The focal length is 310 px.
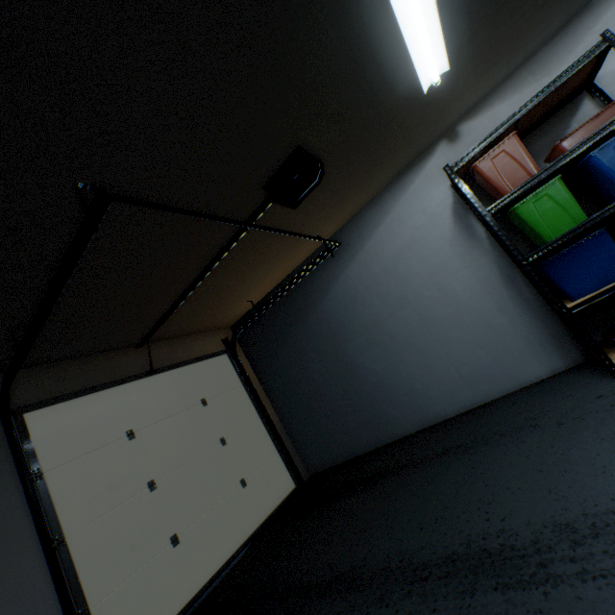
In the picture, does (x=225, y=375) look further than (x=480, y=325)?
Yes

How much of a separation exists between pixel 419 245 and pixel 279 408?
9.67 ft

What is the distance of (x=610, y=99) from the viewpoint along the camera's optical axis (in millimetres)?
2416

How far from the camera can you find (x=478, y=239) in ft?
9.92

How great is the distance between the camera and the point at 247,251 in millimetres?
3031

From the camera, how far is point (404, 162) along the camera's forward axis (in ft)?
10.4

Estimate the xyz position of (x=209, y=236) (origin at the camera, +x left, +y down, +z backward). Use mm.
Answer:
(791, -573, -2494)

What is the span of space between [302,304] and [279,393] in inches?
54.6

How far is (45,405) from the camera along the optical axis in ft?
8.75

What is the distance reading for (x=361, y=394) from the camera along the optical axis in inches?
150

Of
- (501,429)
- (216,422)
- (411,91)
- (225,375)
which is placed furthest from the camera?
(225,375)

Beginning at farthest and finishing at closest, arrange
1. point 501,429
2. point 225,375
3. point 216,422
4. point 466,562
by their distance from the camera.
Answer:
point 225,375 → point 216,422 → point 501,429 → point 466,562

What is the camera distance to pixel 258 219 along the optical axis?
265 centimetres

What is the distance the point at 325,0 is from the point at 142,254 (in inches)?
72.2

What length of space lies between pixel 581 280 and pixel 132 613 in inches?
165

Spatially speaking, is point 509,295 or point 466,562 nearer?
point 466,562

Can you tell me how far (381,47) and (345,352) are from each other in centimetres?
294

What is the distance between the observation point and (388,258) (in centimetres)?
349

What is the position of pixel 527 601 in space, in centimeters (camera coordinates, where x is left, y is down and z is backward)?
(-79, 106, -111)

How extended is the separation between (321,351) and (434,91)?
291 centimetres

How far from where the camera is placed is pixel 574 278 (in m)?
2.29

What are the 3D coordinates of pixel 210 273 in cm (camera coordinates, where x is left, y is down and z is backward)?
(95, -34, -303)
